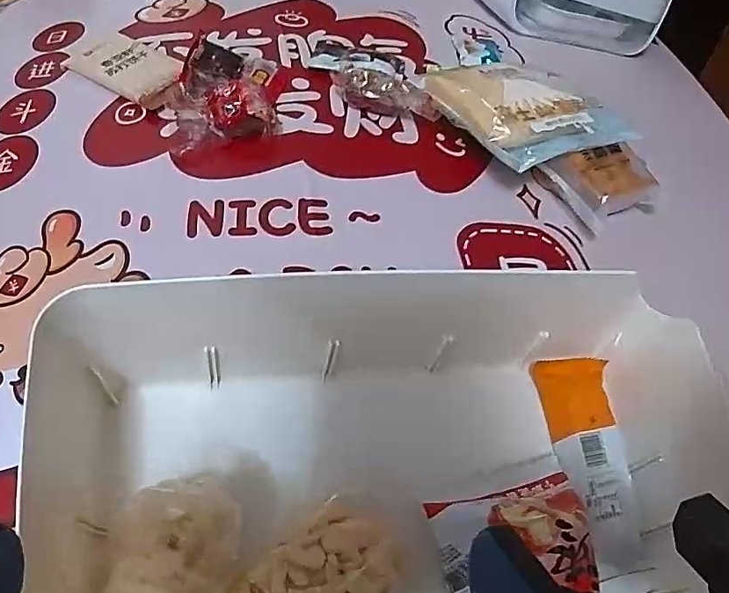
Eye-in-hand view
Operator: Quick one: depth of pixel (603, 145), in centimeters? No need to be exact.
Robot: Estimated at 38 cm.
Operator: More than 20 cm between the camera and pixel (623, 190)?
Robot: yes
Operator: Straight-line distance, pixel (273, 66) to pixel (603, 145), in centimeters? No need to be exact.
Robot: 28 cm or so.
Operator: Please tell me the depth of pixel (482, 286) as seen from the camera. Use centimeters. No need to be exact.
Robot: It's about 24 cm away.
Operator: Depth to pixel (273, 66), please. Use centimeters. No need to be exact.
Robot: About 44 cm.
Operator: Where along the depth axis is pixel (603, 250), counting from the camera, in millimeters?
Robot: I'd estimate 388 mm.
